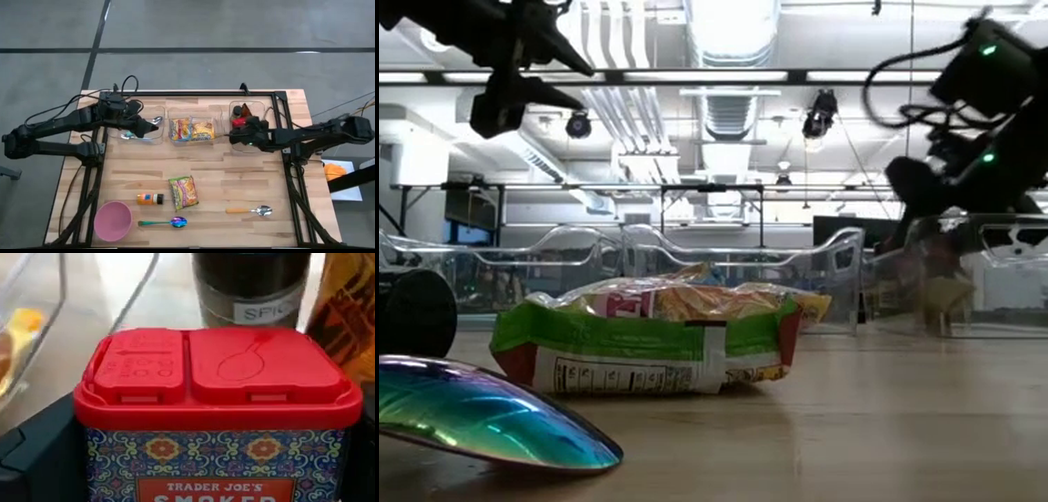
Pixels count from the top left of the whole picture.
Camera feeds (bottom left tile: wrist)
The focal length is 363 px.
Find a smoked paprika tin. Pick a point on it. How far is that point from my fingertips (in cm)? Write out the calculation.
Where the fingertips would meet: pixel (216, 398), depth ≈ 10.9 cm
Smoked paprika tin: pixel (215, 430), depth ≈ 7.7 cm
Forward = object depth - fingertip depth = 7.7 - 10.9 = -3.2 cm
Right of the fingertips ≈ -0.3 cm
Down from the fingertips ≈ 0.1 cm
Distance = sqrt(forward^2 + right^2 + down^2) = sqrt((-3.2)^2 + (-0.3)^2 + 0.1^2) = 3.2 cm
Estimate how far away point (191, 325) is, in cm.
24.0
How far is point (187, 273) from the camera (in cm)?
27.0
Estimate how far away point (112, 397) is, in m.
0.079
